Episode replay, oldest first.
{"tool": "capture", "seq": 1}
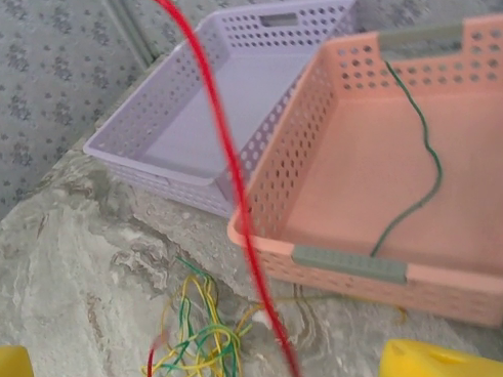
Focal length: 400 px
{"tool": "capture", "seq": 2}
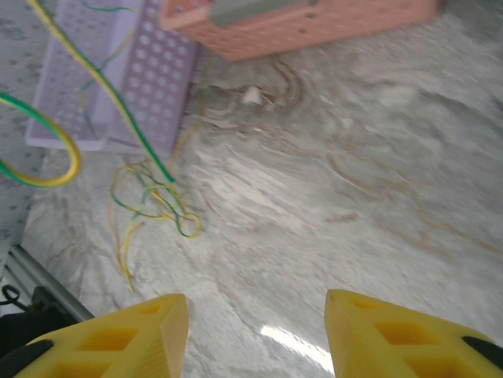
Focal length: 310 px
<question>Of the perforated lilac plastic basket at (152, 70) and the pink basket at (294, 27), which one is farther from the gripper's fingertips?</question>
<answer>perforated lilac plastic basket</answer>
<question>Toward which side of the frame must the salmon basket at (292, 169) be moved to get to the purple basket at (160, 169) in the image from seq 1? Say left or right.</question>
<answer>left</answer>
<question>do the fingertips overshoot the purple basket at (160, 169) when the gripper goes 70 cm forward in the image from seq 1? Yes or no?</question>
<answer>yes</answer>
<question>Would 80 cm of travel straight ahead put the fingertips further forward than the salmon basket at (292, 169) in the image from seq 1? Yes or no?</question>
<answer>yes</answer>
